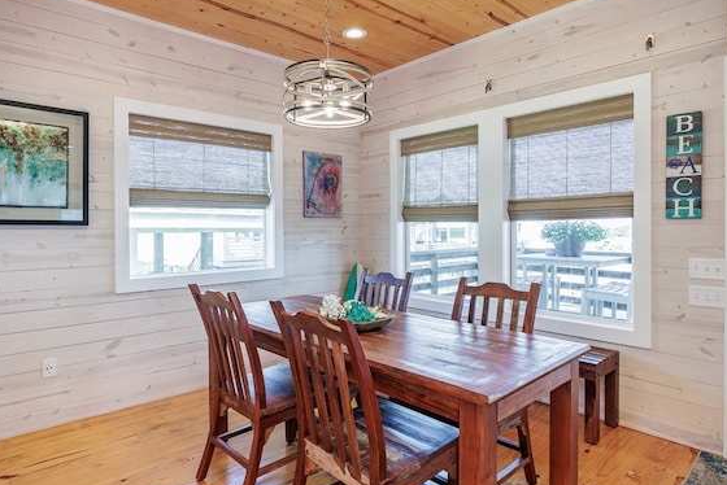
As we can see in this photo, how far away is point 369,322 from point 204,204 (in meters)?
1.98

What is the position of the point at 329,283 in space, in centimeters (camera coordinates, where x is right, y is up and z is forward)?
(-34, -40, 430)

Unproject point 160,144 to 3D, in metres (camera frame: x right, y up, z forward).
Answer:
(-1.52, 0.74, 3.21)

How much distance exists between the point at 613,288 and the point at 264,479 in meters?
2.45

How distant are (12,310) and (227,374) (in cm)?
159

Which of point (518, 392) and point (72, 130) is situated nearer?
point (518, 392)

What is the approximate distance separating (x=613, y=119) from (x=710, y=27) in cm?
64

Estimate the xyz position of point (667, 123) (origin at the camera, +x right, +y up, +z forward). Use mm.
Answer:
(1779, 697, 2612)

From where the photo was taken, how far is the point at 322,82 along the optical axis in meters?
2.03

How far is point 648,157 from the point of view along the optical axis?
2.68 metres

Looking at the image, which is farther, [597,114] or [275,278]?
[275,278]

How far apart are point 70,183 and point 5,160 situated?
1.16 feet

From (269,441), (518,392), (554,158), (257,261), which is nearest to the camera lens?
(518,392)

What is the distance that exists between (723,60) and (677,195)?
746 millimetres

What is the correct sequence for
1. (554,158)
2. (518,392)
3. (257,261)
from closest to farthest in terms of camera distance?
(518,392) < (554,158) < (257,261)

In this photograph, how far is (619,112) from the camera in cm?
280

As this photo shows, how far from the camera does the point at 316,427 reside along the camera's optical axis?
1.72 meters

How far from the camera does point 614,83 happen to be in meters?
2.80

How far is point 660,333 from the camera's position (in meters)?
2.67

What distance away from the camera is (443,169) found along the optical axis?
384cm

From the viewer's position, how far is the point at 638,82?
2702 mm

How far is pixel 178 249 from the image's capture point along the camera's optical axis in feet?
11.1

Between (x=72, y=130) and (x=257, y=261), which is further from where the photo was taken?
(x=257, y=261)
